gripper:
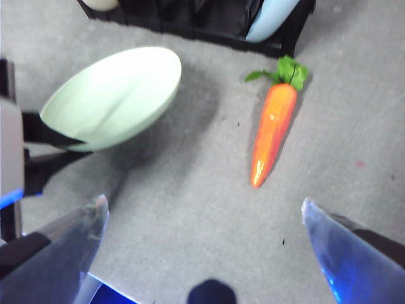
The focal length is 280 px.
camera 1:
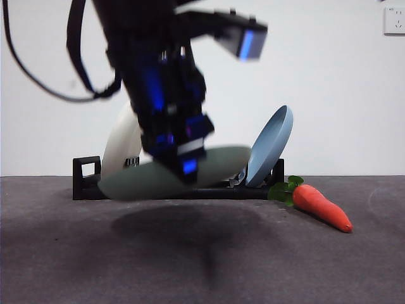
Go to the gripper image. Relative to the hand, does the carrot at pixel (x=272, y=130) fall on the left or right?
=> right
